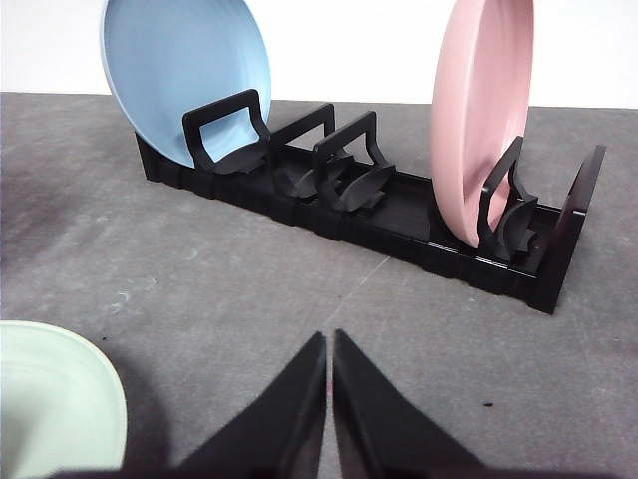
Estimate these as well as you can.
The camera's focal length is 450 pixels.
direct distance the point at (x=491, y=386)–the green plate at (x=54, y=409) - 23.7 centimeters
estimated depth of the green plate at (x=54, y=409) - 23.7 centimeters
nearer item, the point at (x=218, y=270) vs the point at (x=217, y=348) - the point at (x=217, y=348)
nearer item, the point at (x=155, y=106) vs the point at (x=458, y=21) - the point at (x=458, y=21)
the point at (x=149, y=390) distance from lens - 25.6 centimeters
